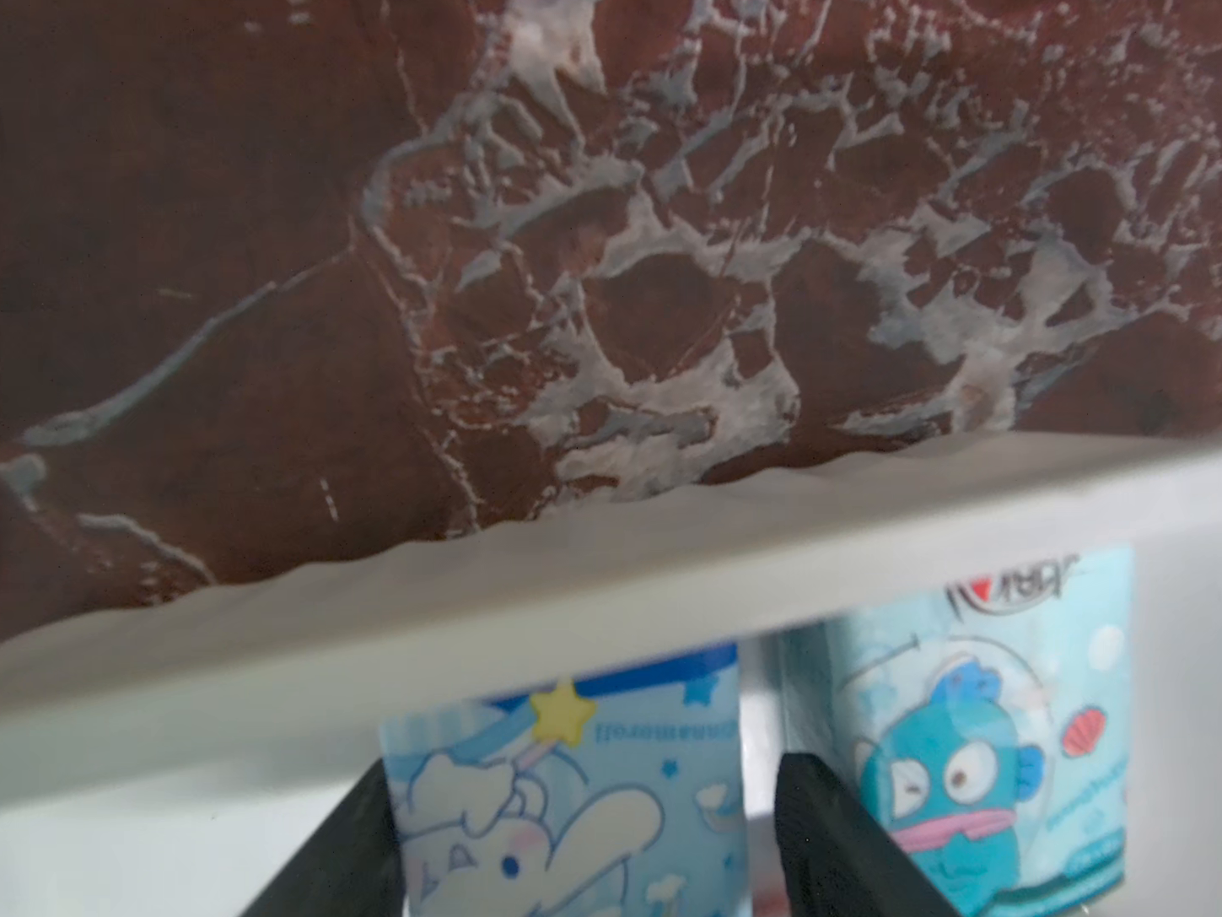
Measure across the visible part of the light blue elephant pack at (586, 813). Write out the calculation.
Physical size ≈ 4.7 cm
Endpoints: (395, 825), (742, 804)
Size in pixels = √((742 - 395)² + (825 - 804)²) = 348 px
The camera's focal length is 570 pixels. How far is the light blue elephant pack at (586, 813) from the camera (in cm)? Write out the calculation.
Depth = focal length × physical size / size in pixels = 570 × 4.7 / 348 = 7.7 cm
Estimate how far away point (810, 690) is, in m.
0.094
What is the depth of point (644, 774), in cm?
7.6
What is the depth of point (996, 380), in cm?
11.4
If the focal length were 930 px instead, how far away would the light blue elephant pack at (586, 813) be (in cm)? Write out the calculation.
Depth = focal length × physical size / size in pixels = 930 × 4.7 / 348 = 12.6 cm
